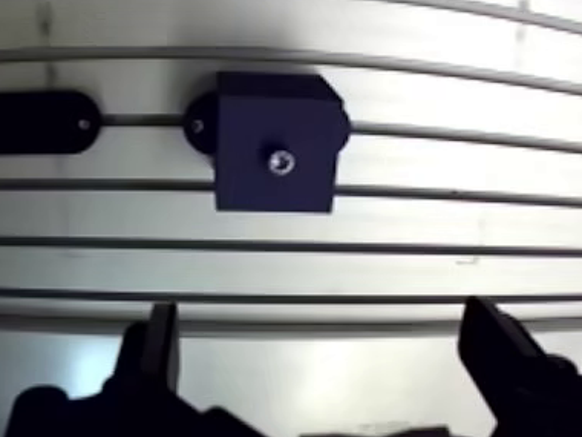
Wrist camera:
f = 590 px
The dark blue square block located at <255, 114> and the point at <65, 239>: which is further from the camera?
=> The point at <65, 239>.
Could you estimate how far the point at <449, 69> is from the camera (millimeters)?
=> 423 mm.
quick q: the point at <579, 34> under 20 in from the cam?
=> Yes.
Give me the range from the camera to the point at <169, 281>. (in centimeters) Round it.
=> 47 cm.
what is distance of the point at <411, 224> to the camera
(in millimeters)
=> 472 mm.
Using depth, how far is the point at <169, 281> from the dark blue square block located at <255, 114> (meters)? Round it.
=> 0.18 m.
